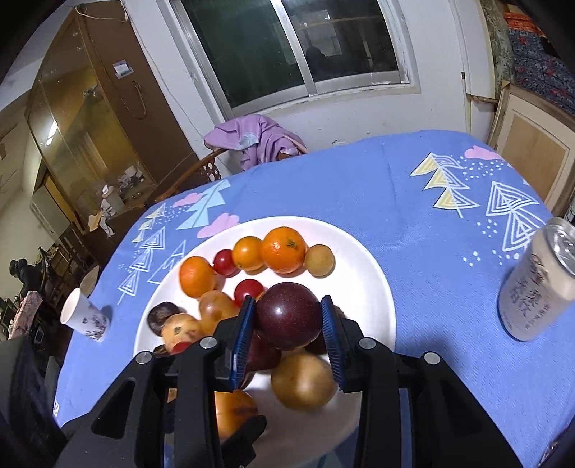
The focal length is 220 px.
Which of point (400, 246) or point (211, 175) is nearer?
point (400, 246)

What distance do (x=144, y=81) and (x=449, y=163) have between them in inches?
55.95

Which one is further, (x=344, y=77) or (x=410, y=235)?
(x=344, y=77)

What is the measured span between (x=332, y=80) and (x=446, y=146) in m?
0.99

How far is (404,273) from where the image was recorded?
187 mm

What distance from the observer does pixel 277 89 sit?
1.06 meters

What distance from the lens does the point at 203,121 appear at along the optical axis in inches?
43.68

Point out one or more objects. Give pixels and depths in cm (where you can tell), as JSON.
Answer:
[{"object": "purple garment", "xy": [252, 140], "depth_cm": 86.8}, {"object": "paper cup", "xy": [84, 317]}, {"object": "white drink can", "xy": [532, 288]}, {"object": "dark red plum", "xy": [288, 313], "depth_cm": 10.9}, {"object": "plate", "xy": [359, 274], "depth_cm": 17.6}]

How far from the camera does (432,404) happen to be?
0.140ft

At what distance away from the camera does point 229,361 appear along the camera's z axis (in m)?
0.07

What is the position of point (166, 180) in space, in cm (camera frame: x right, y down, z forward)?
(-65.4, -34.7, 101.8)

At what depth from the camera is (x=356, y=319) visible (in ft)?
0.53

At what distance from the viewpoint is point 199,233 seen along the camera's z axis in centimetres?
35.3

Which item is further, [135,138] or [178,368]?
[135,138]

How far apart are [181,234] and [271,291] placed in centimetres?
32.4

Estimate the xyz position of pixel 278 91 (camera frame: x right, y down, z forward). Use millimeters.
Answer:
(-60, -903, 1071)

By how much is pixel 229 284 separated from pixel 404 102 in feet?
3.95

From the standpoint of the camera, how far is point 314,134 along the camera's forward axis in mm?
1104
